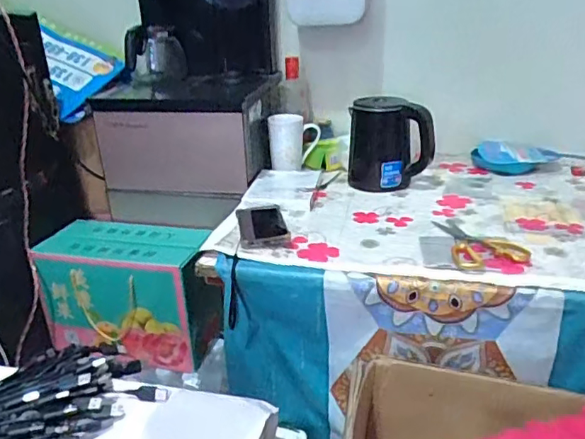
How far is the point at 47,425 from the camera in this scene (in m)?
0.538

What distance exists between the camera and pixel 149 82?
1.193 m

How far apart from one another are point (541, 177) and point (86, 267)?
0.910 meters

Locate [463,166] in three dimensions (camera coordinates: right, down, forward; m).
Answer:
(0.378, -0.116, 1.210)

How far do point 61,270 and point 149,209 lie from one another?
21.1cm

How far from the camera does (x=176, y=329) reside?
1.050m

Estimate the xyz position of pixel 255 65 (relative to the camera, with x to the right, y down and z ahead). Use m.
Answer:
(-0.081, -0.337, 1.201)

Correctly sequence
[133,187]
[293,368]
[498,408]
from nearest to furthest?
1. [498,408]
2. [293,368]
3. [133,187]

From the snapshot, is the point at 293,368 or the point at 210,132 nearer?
the point at 293,368

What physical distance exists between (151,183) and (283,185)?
0.272 meters

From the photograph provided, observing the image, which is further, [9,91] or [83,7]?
[83,7]

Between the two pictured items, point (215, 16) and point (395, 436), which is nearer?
point (395, 436)

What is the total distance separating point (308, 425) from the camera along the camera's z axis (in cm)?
92.8

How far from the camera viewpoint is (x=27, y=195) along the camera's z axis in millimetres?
1035

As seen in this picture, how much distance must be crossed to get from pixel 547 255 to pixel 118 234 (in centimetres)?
78.4

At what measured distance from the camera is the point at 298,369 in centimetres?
88.5

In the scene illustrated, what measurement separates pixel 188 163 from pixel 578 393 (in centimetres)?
76.9

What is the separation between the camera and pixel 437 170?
1.181m

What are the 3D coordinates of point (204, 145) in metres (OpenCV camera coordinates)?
(-0.170, -0.143, 1.058)

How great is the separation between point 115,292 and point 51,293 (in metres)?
0.154

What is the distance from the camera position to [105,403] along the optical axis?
1.889 feet

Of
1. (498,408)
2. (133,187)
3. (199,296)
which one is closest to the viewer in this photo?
(498,408)

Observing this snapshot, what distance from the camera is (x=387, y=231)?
3.017ft
